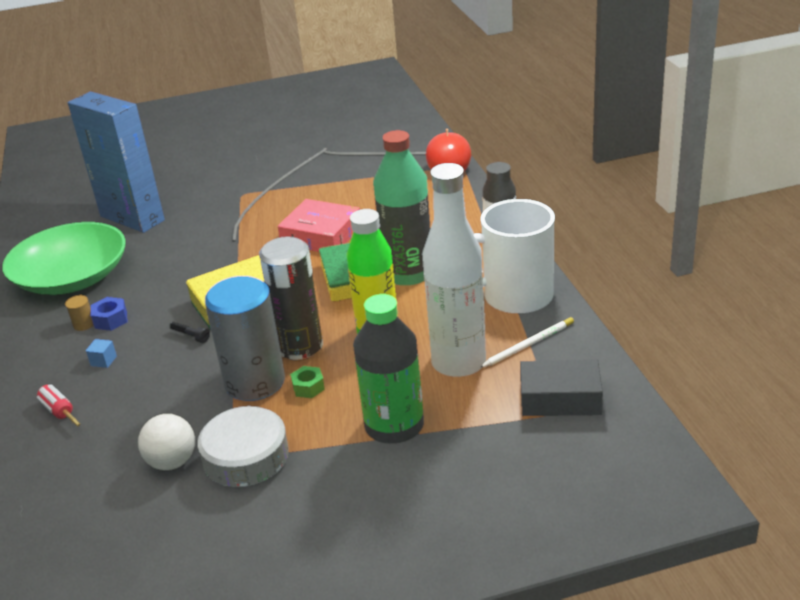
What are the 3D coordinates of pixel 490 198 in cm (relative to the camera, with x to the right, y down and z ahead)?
(11.3, -12.7, 125.7)

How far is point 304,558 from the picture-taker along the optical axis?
2.904 feet

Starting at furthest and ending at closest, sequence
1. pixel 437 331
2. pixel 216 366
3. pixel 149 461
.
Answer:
pixel 216 366 > pixel 437 331 > pixel 149 461

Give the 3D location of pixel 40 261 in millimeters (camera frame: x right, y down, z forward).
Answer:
(-476, -51, 1328)

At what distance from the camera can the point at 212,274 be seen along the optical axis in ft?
4.007

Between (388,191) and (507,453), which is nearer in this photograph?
(507,453)

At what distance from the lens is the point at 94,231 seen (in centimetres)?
135.0

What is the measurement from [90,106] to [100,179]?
0.111 metres

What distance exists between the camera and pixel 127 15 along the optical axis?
16.289 ft

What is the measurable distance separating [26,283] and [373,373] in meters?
0.568

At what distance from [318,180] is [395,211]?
13.20 inches

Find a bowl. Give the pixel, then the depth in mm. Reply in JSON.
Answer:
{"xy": [65, 258], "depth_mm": 1340}

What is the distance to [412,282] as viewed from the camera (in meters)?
1.224

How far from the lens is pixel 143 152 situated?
1.347 m

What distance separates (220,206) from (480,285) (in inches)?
21.34

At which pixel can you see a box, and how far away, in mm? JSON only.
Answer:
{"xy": [560, 388], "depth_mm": 997}

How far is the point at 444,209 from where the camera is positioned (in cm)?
97.6

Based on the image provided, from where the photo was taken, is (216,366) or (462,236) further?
(216,366)

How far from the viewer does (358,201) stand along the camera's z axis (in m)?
1.412
